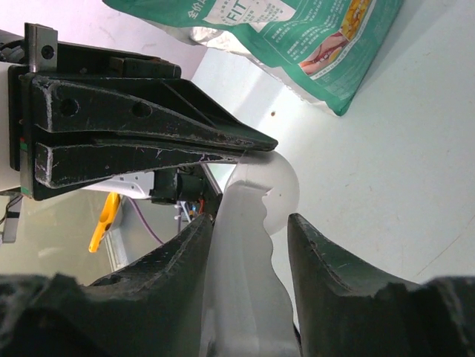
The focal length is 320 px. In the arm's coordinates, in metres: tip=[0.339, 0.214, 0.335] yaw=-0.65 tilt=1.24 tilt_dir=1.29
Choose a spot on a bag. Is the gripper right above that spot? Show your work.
Bag: at (312, 40)
Spot straight below the gripper: (249, 217)
Error right in the image ~ -0.063 m (measured parallel to the ground, though from here the point appears right of the landing spot)
Error up in the image ~ 0.196 m
Image right, in the arm's axes = (cos(yaw), sin(yaw)) = (cos(-0.65), sin(-0.65)) = (0.796, -0.605)
Image up, in the arm's axes = (-sin(yaw), cos(yaw)) = (0.605, 0.796)
Move = error right * image right + error up * image up = -0.063 * (0.796, -0.605) + 0.196 * (0.605, 0.796) = (0.068, 0.194) m
Goal = tip + move = (0.339, 0.214) + (0.068, 0.194) = (0.407, 0.408) m
Distance to move = sqrt(0.068**2 + 0.194**2) = 0.206 m
Lined up (within 0.02 m)? 0.206 >= 0.02, so no
